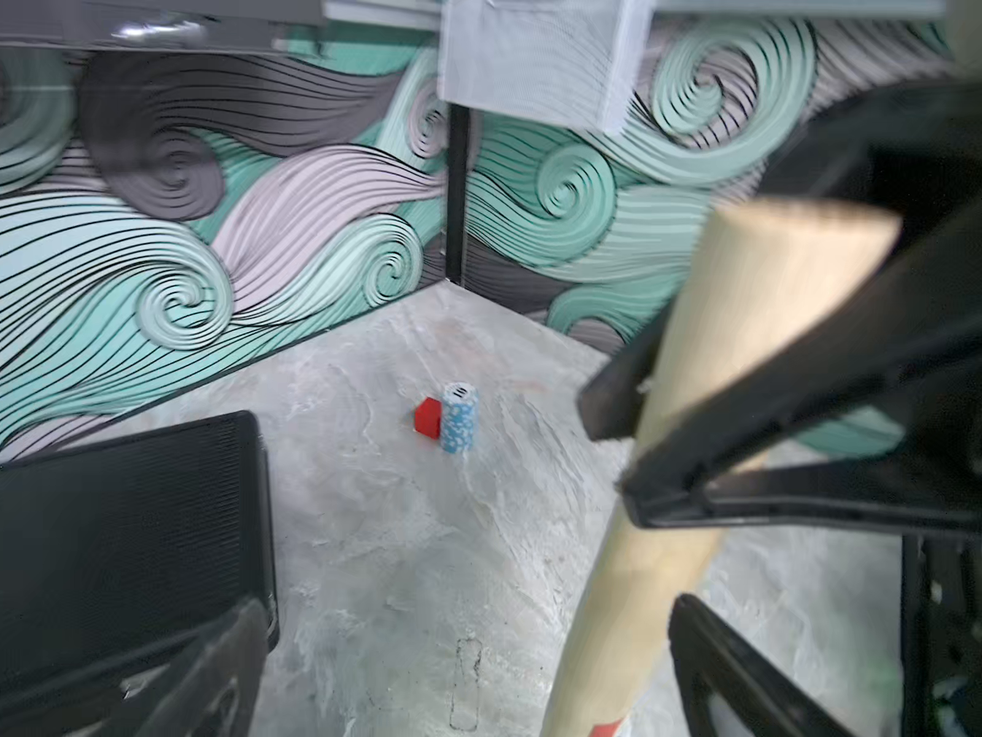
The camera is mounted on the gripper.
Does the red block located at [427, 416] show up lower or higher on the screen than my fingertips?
The red block located at [427, 416] is higher in the camera image.
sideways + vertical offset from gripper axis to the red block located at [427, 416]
The sideways and vertical offset from the gripper's axis to the red block located at [427, 416] is 4.7 centimetres left and 16.7 centimetres down.
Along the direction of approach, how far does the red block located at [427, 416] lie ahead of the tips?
About 34.5 centimetres along the axis.
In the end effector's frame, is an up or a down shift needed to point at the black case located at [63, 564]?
To aim directly at the black case located at [63, 564], the end effector must shift, in its own frame, down.
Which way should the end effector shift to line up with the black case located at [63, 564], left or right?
Left, no doubt.
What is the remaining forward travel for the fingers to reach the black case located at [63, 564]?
That'd be 14.0 centimetres.
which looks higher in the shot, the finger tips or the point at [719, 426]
The point at [719, 426] is higher in the shot.
